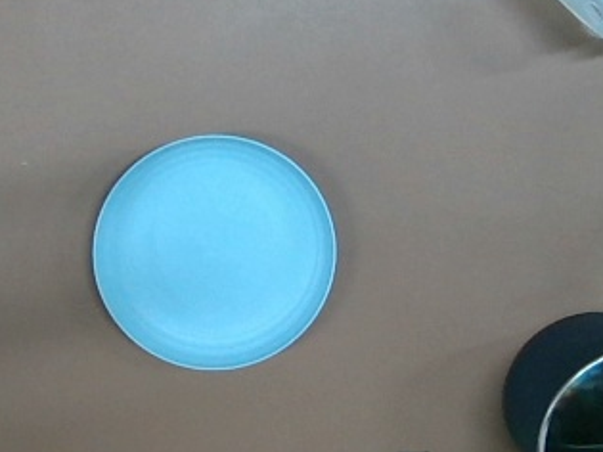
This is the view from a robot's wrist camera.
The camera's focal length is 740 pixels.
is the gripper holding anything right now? no, nothing can be seen being held by the gripper.
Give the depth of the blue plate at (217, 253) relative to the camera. roughly 62.4 centimeters
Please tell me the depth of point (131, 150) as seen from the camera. roughly 59.6 centimeters
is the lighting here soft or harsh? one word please soft
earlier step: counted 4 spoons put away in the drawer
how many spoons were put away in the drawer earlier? 4 spoons
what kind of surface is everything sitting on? a plain brownish-grey surface
